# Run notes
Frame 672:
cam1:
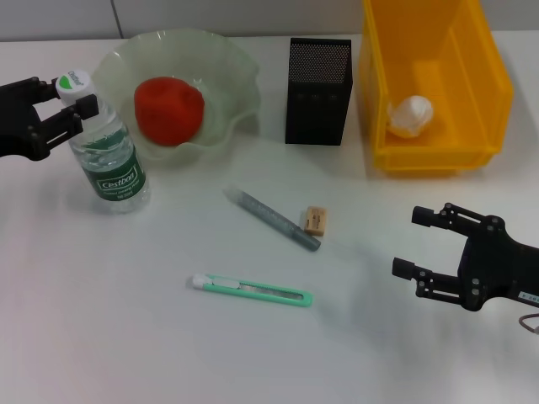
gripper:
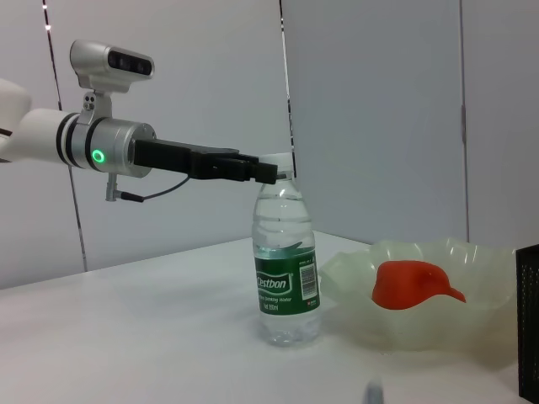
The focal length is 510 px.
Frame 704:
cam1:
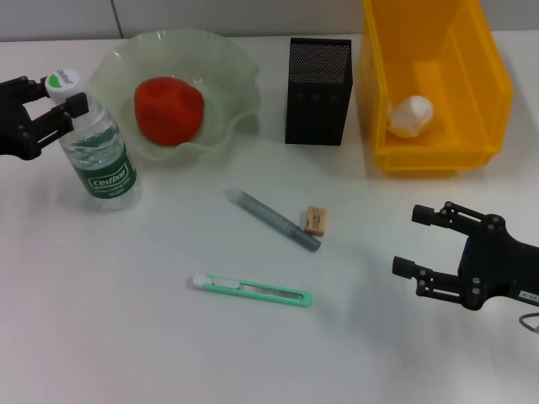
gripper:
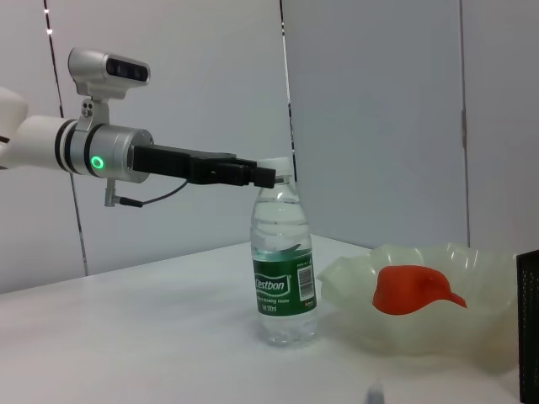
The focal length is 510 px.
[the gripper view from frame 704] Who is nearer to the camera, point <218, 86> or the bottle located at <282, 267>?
bottle located at <282, 267>

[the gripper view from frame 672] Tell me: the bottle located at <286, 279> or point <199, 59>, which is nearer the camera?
bottle located at <286, 279>

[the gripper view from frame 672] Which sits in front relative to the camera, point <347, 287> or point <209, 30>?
point <347, 287>

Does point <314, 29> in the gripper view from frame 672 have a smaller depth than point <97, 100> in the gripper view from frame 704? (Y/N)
N

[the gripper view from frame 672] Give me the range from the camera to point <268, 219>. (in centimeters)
47.9

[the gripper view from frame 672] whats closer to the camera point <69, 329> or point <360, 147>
point <69, 329>

